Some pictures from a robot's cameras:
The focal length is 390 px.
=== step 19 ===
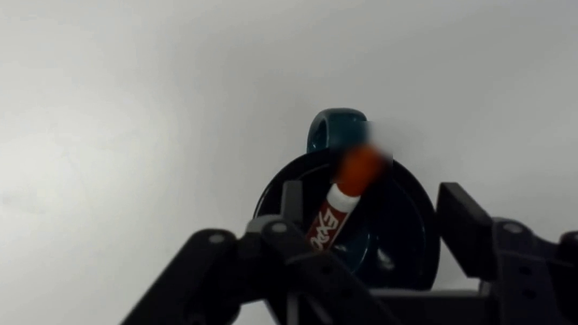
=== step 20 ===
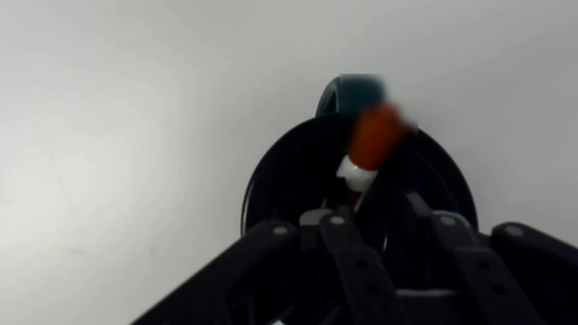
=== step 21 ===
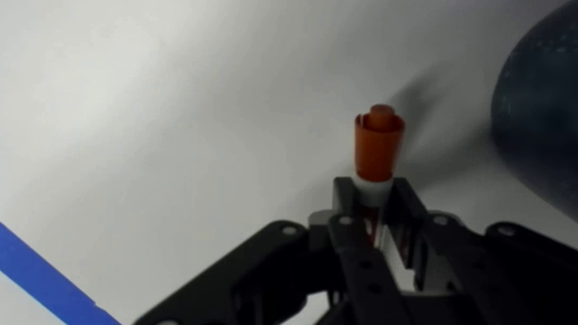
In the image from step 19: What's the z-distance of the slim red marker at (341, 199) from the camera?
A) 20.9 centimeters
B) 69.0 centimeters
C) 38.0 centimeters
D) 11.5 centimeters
A
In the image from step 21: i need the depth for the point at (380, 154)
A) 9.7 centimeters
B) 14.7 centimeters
B
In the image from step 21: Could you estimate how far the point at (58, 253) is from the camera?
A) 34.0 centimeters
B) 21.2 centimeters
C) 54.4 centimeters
B
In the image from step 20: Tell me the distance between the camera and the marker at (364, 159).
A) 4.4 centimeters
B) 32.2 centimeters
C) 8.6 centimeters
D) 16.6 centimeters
D
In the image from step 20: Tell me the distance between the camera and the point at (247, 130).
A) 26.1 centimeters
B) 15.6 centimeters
A
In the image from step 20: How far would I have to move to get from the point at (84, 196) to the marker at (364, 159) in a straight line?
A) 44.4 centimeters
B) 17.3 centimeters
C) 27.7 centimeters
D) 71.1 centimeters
B
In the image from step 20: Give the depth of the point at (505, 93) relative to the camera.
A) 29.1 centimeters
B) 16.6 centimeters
A
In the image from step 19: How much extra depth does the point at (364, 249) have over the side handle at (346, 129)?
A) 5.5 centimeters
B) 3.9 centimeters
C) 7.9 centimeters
A
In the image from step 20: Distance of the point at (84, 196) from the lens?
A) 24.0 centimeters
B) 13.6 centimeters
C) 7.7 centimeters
A
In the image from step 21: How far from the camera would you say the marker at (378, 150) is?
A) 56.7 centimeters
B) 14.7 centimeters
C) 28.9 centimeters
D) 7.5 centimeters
B
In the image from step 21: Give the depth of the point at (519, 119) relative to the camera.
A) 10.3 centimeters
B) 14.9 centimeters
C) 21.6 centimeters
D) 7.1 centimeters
B
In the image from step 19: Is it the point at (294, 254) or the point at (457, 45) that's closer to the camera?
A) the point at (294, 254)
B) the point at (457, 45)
A
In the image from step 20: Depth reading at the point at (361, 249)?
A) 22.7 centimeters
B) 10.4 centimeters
B
